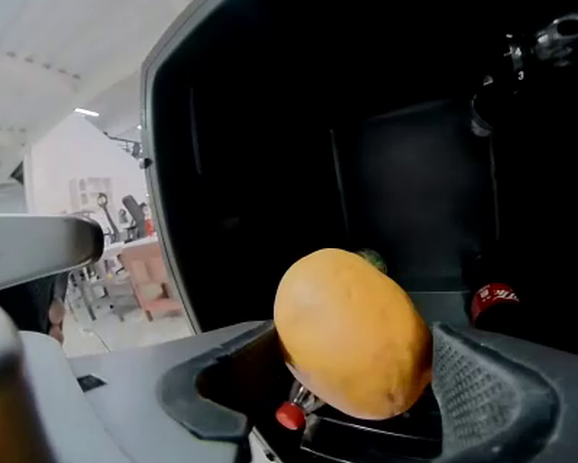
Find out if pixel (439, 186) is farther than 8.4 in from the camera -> yes
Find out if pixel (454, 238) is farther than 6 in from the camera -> yes
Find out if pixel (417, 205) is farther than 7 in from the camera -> yes
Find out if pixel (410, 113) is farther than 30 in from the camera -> no
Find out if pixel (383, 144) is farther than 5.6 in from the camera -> yes
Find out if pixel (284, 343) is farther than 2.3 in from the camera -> yes
